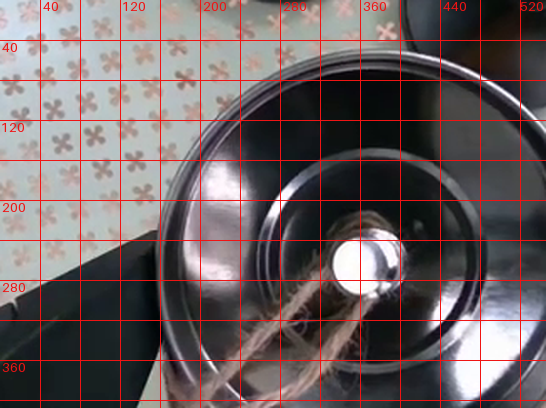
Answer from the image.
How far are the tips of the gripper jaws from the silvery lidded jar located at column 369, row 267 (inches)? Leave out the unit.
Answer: 0.9
